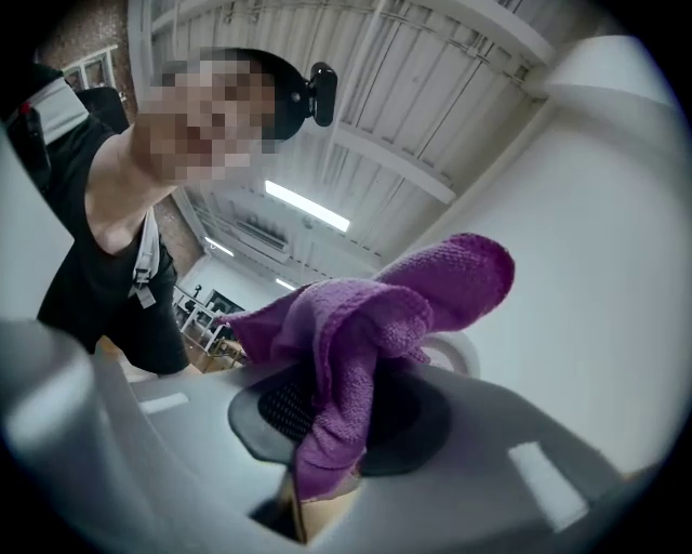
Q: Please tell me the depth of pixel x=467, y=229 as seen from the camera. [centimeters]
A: It's roughly 117.4 cm from the lens.
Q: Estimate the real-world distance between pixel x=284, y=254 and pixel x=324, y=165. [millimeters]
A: Just about 2600 mm.
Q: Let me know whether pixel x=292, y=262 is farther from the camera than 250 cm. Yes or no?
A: Yes.
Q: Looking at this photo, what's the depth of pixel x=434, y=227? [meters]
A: I'd estimate 1.576 m.
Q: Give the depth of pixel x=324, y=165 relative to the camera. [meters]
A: Maybe 1.486 m.
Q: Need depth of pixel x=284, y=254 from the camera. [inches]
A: It's 145.2 in away.
